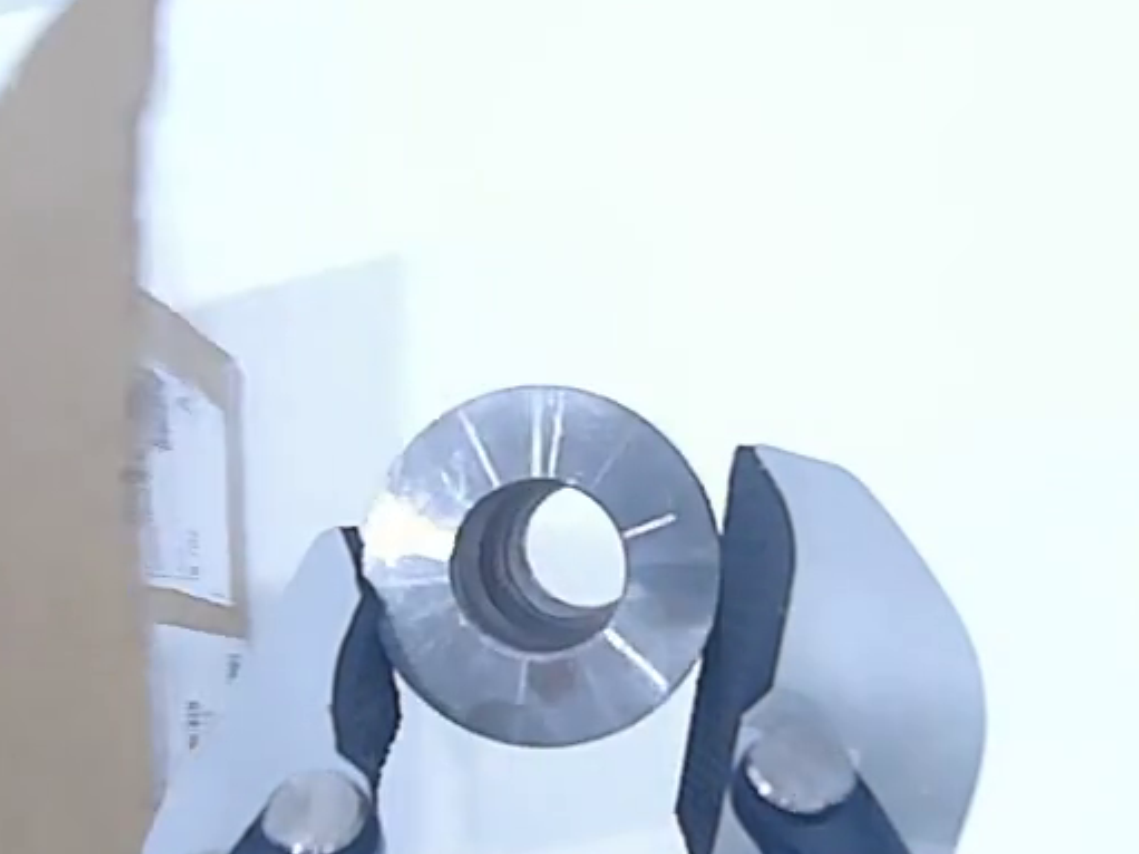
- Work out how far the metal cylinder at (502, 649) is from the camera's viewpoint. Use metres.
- 0.11 metres
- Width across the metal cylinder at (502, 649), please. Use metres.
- 0.03 metres
